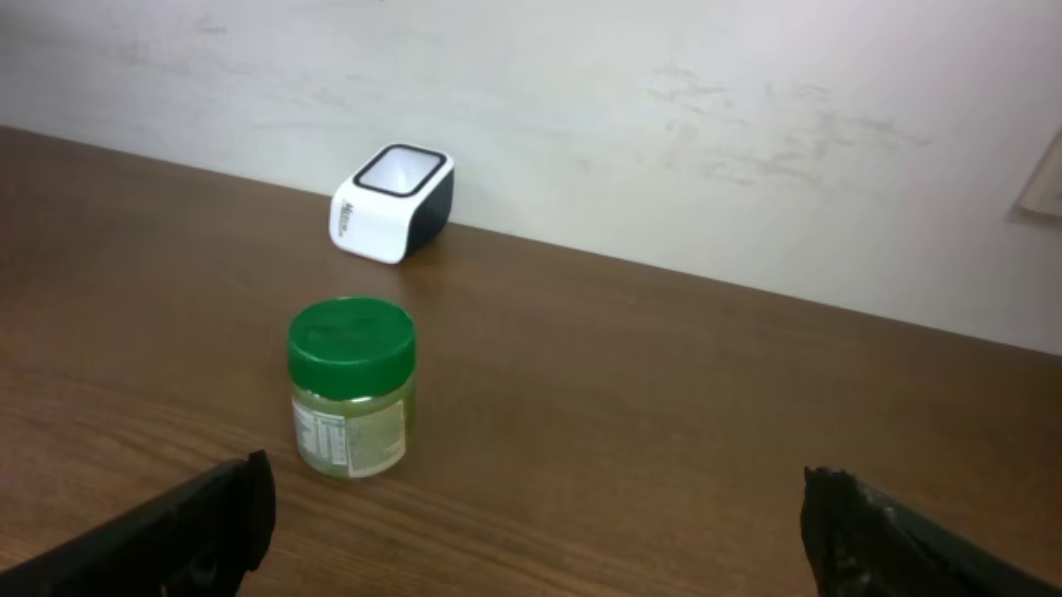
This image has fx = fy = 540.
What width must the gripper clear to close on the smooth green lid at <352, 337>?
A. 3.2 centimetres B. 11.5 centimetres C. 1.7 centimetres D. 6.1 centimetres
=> D
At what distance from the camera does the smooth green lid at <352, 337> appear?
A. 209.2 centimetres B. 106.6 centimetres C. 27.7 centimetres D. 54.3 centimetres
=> C
